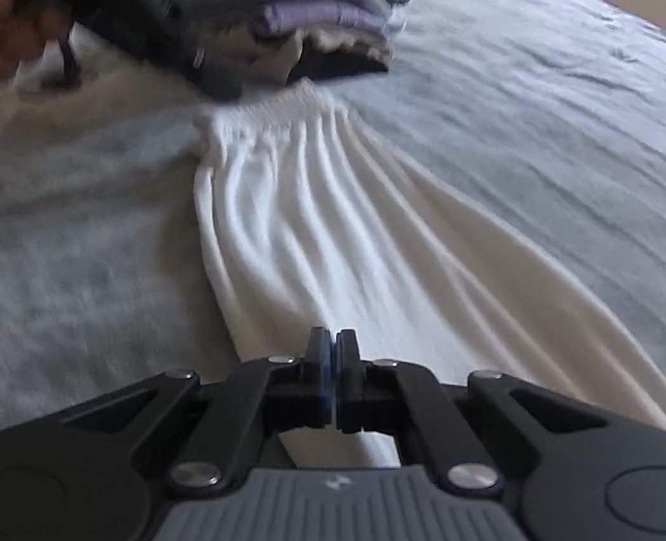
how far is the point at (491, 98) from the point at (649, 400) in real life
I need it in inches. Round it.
13
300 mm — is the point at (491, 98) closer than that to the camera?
nope
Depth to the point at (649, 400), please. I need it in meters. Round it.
0.17
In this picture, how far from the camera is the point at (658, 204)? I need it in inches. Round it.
12
